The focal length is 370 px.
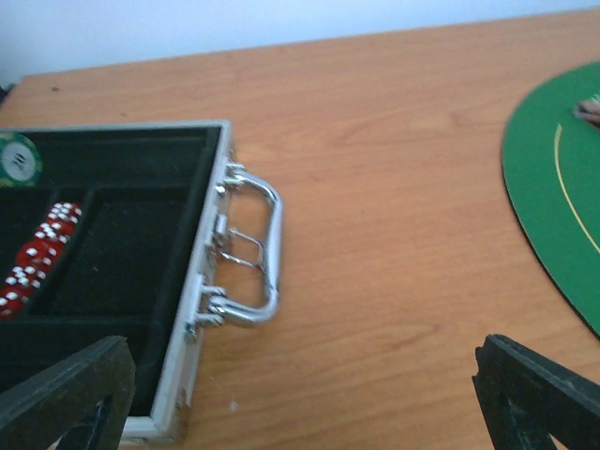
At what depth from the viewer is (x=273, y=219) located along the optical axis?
0.767 feet

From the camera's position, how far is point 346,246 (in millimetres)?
228

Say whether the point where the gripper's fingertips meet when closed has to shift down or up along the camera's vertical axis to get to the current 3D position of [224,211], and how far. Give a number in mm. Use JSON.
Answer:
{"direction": "up", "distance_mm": 44}

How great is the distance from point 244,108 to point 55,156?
0.525 ft

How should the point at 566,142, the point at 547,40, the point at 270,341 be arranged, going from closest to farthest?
the point at 270,341 < the point at 566,142 < the point at 547,40

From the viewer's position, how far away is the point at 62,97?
37.5 cm

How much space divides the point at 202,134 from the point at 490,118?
0.797 ft

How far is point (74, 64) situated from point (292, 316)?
16.60 inches

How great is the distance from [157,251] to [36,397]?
14.6cm

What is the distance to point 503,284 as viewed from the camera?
205 millimetres

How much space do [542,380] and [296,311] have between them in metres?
0.140

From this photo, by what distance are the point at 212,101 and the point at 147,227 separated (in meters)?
0.182

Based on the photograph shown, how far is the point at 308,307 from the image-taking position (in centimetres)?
20.2

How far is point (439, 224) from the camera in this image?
23.7 cm

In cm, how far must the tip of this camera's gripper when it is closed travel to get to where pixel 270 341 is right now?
9.8

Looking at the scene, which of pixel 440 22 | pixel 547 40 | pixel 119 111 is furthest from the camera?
pixel 440 22

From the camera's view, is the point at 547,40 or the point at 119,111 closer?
the point at 119,111

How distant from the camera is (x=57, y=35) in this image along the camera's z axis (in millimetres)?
401

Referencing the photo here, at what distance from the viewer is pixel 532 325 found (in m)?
0.188

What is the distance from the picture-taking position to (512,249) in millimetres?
221

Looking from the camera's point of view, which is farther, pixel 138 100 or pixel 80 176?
pixel 138 100

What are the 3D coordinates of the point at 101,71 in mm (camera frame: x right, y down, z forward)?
(-222, -175, 412)

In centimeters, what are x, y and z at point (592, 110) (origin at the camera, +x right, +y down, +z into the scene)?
(24.4, -9.6, 29.9)

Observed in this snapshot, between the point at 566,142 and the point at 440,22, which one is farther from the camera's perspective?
the point at 440,22

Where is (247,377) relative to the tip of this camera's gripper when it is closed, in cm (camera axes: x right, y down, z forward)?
(-2.5, 3.9, 8.2)

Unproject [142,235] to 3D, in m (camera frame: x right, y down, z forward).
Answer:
(-0.091, 0.006, 0.216)

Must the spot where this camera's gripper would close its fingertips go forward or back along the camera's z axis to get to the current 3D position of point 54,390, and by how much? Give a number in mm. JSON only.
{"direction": "back", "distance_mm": 28}
